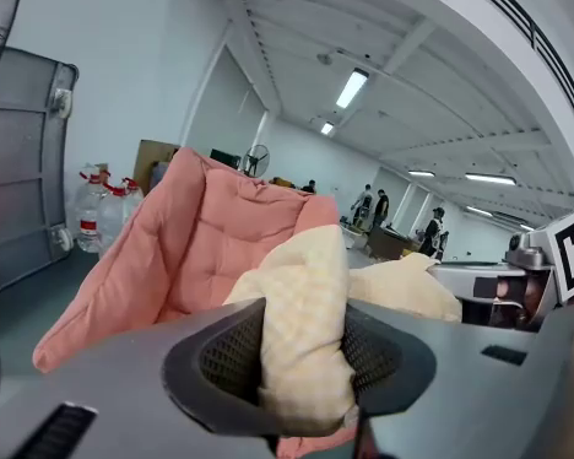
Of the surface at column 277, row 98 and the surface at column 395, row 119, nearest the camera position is the surface at column 395, row 119.
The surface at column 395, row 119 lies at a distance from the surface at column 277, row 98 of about 3.20 meters.
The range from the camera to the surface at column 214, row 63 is 1.71 meters.
